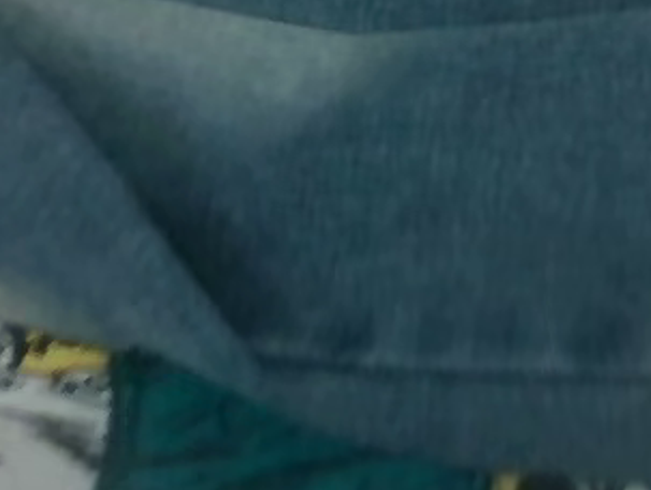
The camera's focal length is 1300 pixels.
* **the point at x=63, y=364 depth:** 8.1 inches
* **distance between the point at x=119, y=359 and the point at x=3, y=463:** 0.9 inches
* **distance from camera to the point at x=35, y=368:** 8.1 inches
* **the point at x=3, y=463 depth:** 7.7 inches
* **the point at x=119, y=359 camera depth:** 8.1 inches
